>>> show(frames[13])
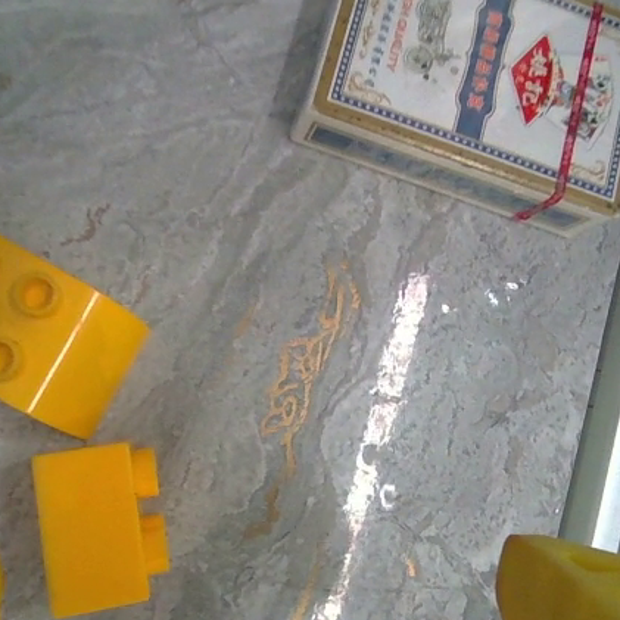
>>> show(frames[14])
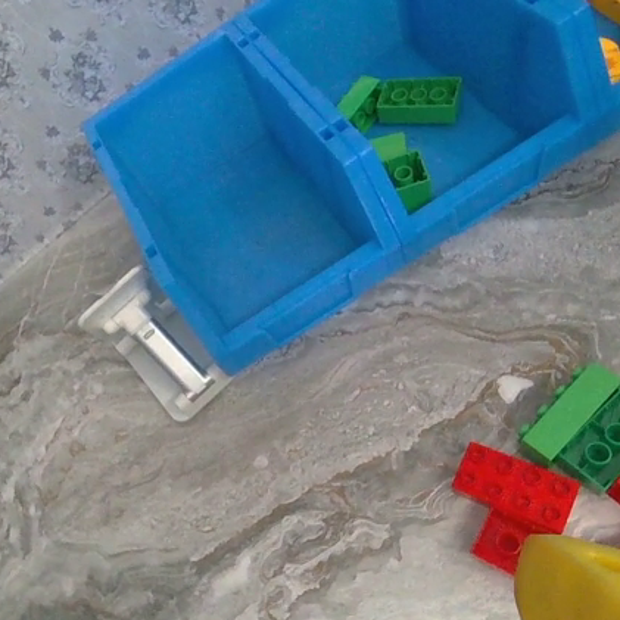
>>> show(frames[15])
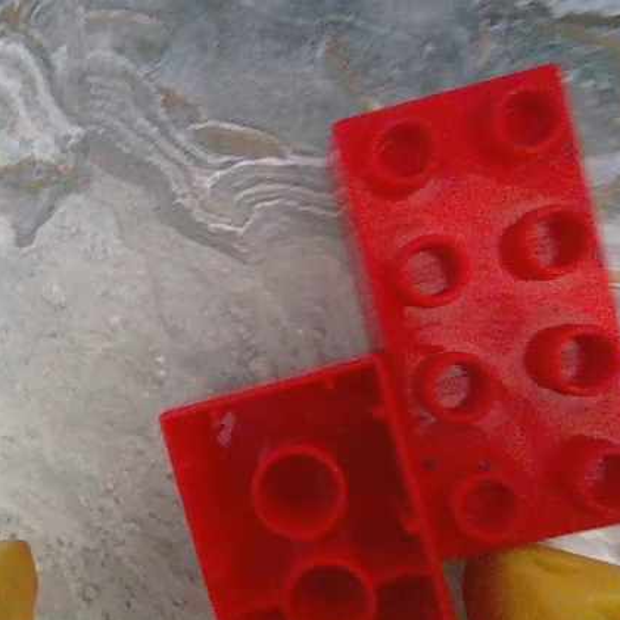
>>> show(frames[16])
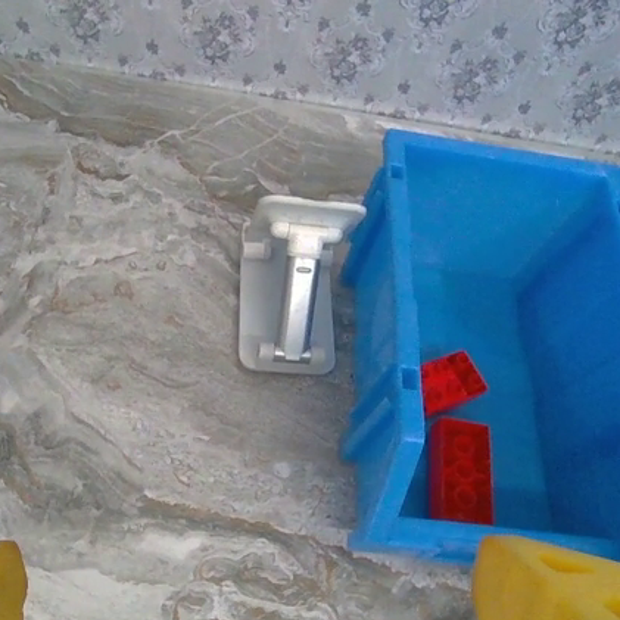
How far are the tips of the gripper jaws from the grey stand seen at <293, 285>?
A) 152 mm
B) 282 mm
B
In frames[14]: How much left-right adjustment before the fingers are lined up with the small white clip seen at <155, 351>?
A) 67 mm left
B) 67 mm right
A
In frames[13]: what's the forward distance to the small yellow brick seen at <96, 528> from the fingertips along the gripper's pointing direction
19 mm
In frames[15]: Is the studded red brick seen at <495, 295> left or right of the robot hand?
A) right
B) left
A
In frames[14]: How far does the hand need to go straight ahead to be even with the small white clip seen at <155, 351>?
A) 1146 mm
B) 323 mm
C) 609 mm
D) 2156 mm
B
